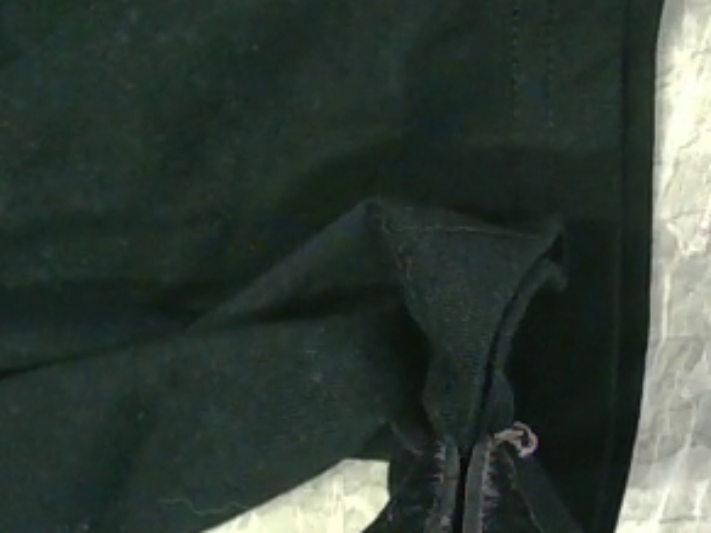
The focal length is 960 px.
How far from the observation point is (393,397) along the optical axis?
19.9cm

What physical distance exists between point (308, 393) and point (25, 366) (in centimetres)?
6.0

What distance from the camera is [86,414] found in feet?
0.68

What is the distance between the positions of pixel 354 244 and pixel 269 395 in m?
0.04

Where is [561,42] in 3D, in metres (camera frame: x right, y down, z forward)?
(0.040, -0.044, 0.187)

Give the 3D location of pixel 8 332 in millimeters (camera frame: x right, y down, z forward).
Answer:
(-71, 14, 210)

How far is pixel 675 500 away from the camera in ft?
0.65

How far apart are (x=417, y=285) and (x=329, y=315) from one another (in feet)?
0.07

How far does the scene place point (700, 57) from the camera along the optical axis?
0.613 feet

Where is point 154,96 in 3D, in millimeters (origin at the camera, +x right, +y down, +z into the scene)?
(-38, -32, 196)

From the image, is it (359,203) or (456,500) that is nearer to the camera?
(456,500)

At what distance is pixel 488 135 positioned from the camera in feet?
0.63

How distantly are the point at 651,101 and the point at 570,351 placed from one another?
5.4 centimetres

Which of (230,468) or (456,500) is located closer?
(456,500)

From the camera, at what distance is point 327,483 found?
20.7 cm

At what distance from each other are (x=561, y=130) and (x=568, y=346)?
45mm

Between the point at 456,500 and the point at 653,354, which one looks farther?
the point at 653,354

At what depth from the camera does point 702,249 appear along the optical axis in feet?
0.63

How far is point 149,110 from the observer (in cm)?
19.6

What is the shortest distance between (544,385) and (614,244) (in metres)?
0.03

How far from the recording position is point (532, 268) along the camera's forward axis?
0.19 metres
